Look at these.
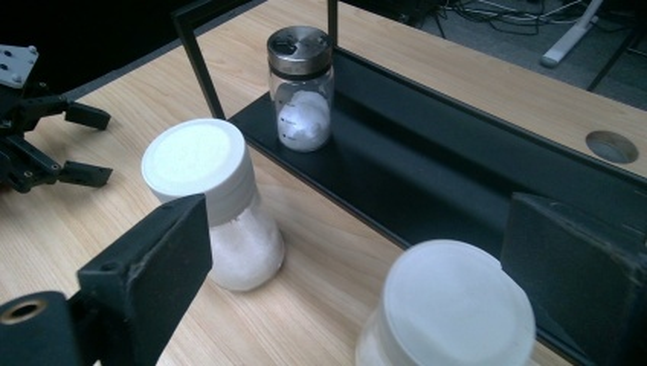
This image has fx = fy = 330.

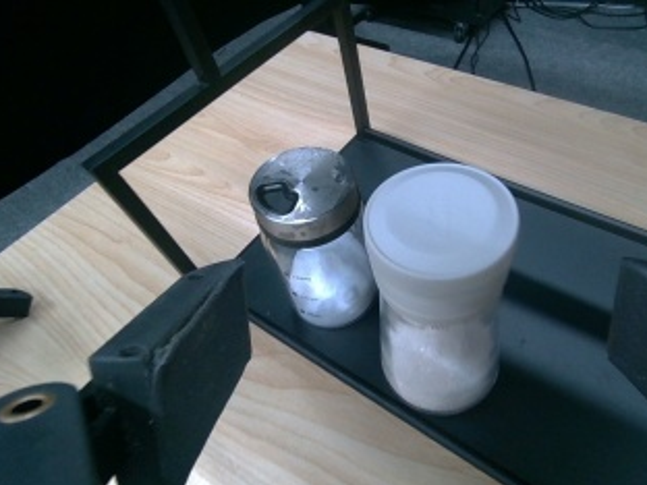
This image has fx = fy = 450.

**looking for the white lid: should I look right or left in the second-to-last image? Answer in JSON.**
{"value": "left"}

